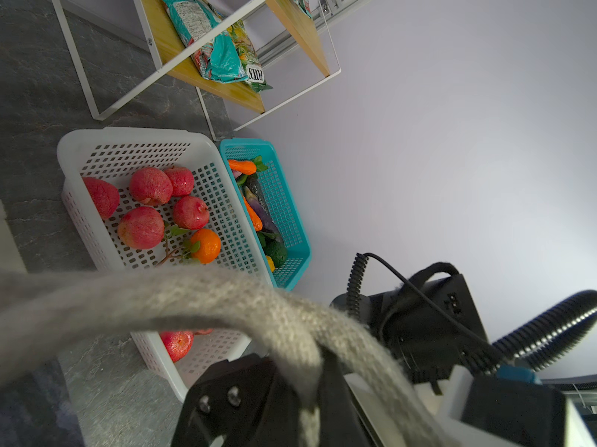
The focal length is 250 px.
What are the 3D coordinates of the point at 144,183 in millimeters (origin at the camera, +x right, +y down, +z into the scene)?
(-243, -60, 399)

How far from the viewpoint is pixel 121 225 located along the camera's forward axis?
371 mm

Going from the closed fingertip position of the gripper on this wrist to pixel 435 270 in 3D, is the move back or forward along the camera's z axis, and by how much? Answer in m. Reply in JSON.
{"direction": "forward", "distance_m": 0.097}

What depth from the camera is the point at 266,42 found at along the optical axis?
0.718 meters

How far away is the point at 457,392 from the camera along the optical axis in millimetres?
102

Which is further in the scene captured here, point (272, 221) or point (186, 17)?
point (272, 221)

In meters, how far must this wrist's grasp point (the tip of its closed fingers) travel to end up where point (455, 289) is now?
0.128

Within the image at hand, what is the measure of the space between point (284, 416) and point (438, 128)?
0.715 m

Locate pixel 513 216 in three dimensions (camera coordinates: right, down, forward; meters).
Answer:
(0.522, -0.017, 0.601)

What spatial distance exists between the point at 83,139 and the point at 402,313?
37.1 cm

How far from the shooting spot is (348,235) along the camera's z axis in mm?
753

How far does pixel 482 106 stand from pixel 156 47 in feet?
2.221

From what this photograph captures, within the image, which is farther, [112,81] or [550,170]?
[550,170]

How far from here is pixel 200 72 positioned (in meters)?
0.408

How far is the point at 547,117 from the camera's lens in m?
0.546

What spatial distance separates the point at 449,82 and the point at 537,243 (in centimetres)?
42.0

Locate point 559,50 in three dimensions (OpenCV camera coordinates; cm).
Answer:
(55.6, -34.5, 51.9)

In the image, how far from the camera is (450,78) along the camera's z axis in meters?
0.596

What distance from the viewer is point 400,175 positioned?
67.3 cm

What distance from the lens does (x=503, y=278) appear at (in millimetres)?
631

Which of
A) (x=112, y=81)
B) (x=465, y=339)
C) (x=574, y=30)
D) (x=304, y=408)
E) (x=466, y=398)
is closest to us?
(x=304, y=408)

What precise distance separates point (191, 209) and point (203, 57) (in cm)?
23.7

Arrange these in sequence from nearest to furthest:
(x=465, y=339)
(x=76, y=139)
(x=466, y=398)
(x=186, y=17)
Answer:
(x=466, y=398) < (x=465, y=339) < (x=76, y=139) < (x=186, y=17)

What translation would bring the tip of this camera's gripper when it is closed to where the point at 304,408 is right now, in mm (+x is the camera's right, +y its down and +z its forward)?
(1, -3, -27)

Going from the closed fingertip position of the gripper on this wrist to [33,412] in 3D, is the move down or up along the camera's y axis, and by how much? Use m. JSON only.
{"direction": "down", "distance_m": 0.140}

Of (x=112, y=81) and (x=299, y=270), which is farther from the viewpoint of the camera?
(x=299, y=270)

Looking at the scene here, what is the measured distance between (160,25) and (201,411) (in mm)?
454
